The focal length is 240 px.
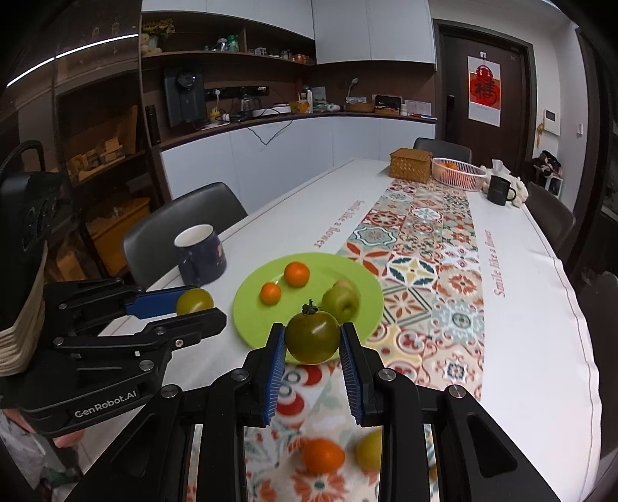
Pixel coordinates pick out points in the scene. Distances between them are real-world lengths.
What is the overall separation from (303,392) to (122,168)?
154.0 centimetres

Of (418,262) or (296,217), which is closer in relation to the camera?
(418,262)

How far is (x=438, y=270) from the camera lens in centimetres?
39.6

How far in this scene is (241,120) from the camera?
48.29 inches

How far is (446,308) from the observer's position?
325 millimetres

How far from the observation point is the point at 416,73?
1.406 m

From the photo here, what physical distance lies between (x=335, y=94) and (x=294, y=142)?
997 millimetres

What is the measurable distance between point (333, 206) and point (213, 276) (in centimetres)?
38.7

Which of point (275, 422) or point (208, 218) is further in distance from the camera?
point (208, 218)

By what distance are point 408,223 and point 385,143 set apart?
1521 millimetres

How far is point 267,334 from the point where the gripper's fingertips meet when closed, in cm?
18.9

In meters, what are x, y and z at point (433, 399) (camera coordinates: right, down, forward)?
(0.041, 0.045, 0.064)

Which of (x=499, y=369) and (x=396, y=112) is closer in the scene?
(x=499, y=369)

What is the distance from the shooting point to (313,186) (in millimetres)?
801

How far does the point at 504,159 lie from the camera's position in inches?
60.90

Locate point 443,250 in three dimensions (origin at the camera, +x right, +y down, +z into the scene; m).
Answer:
(0.274, -0.032, 0.446)

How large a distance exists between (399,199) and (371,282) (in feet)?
1.421

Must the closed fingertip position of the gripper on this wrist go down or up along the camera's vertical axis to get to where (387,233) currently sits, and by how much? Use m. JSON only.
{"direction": "up", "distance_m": 0.110}

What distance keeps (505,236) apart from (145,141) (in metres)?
1.353

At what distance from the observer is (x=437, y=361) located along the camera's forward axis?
0.843 feet

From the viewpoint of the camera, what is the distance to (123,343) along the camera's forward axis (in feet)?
0.265

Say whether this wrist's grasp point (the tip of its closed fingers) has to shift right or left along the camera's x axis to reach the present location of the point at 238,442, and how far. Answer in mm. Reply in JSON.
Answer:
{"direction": "left", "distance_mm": 21}

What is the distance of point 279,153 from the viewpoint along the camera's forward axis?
135.3 centimetres

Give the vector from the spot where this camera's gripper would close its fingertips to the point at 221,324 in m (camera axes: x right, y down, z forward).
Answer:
(-0.062, 0.003, 0.019)

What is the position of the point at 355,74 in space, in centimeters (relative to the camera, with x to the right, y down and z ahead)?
(40.2, -177.5, 165.7)

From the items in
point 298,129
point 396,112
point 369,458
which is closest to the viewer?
point 369,458

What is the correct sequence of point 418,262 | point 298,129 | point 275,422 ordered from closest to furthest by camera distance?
point 275,422
point 418,262
point 298,129
